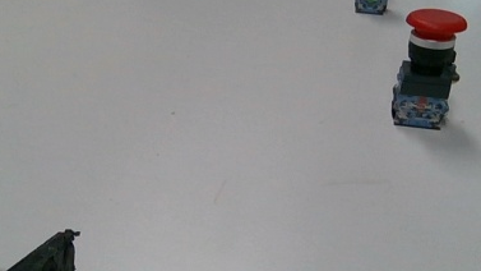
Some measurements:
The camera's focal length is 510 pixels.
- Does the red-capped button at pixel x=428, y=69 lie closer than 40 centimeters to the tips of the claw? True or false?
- True.
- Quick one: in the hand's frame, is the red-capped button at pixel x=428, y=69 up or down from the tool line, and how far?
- 5.9 centimeters down.
